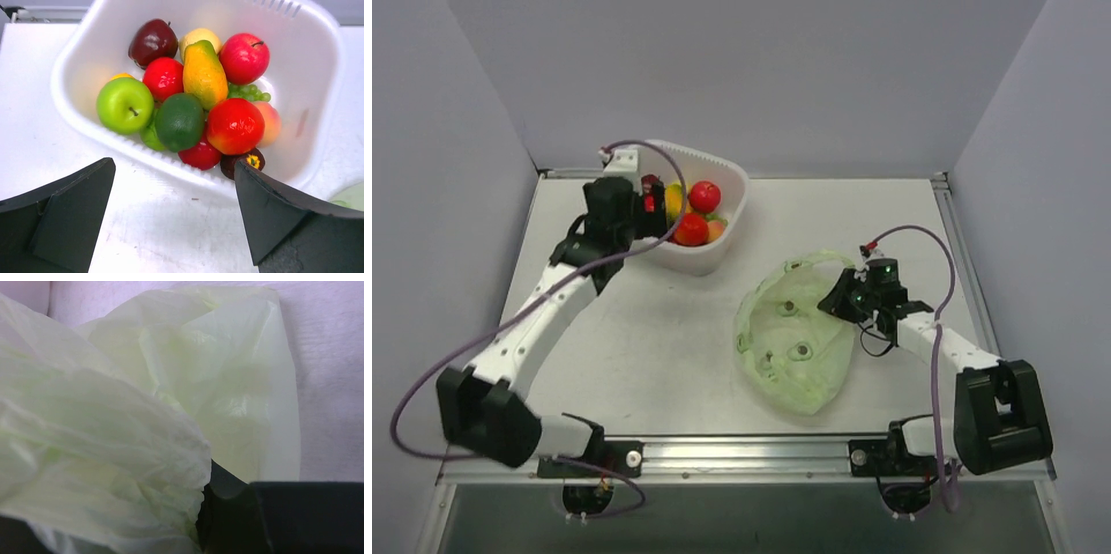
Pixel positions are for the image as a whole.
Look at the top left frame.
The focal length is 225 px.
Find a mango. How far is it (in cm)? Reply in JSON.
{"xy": [203, 73], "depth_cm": 31.6}
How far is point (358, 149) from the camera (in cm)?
40.3
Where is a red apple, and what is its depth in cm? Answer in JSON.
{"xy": [244, 57], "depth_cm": 34.1}
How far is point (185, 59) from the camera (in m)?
0.339
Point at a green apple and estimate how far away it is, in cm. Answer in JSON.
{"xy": [124, 105], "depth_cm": 29.2}
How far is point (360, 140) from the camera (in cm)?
40.6
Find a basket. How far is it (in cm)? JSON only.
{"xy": [318, 68], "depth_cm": 31.3}
